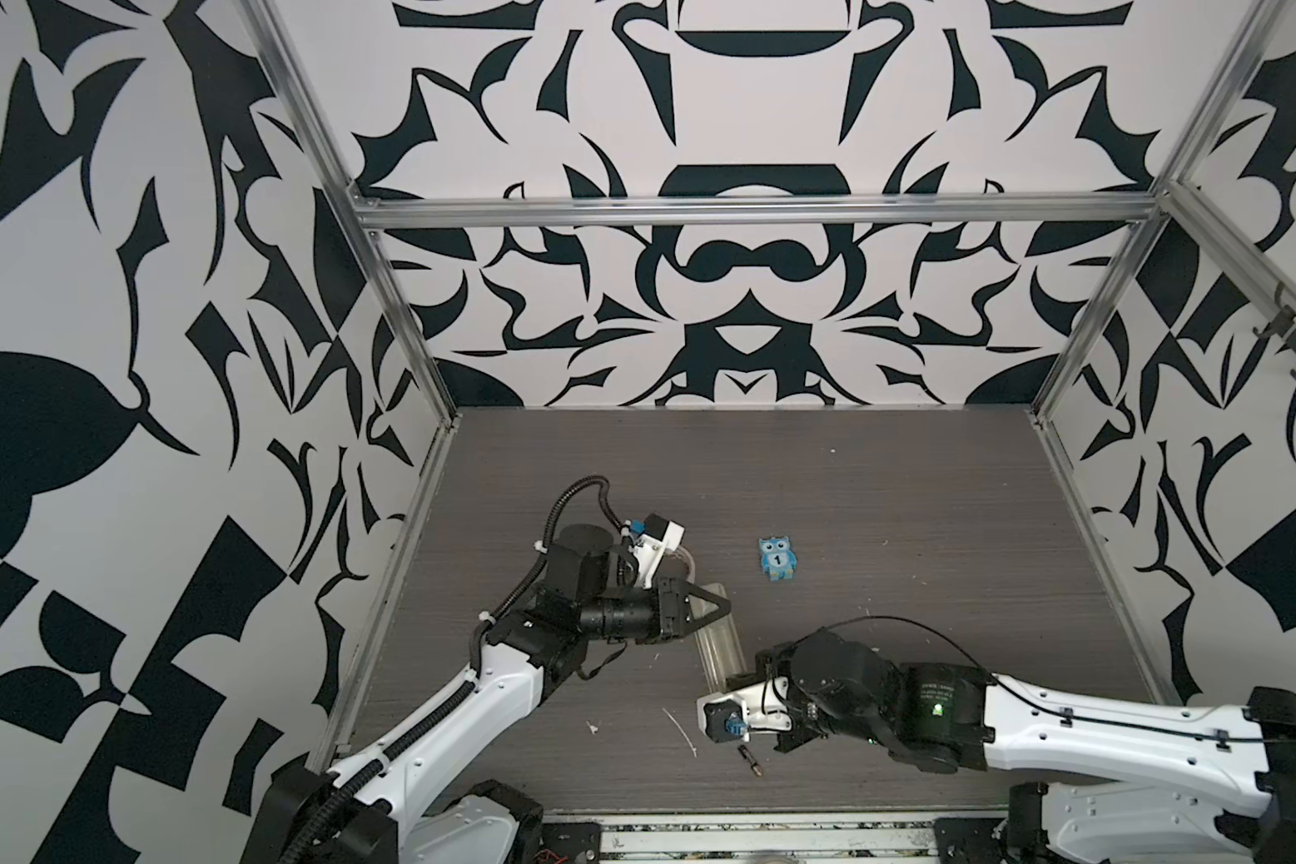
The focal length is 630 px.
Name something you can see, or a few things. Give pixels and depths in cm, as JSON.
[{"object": "blue owl toy block", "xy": [777, 555], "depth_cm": 100.4}]
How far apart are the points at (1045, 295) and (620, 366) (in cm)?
76.8
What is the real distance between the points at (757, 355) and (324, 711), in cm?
89.2
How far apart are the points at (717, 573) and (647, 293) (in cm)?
49.3
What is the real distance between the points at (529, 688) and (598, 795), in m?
0.325
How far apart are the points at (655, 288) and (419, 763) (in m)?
0.816
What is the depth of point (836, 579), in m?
1.004
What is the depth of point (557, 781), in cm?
81.3
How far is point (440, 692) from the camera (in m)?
0.519
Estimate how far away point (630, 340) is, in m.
1.143
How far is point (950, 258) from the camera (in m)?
1.016
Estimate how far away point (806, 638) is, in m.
0.563
